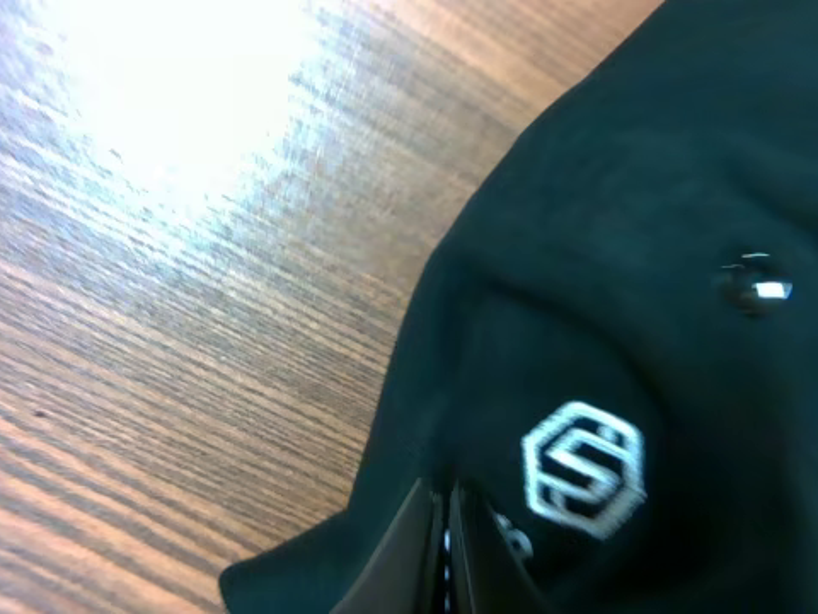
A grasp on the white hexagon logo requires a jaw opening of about 0.032 meters.
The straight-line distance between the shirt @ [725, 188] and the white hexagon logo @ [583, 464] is 0.074 meters.
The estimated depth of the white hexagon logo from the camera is 0.124 meters.
